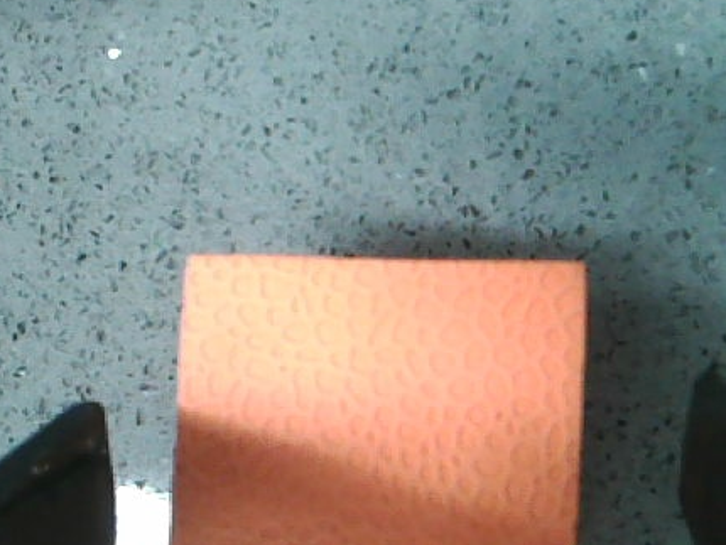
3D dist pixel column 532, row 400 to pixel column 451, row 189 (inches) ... 3.1
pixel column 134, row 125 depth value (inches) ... 7.8
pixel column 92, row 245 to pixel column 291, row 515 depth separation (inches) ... 3.1
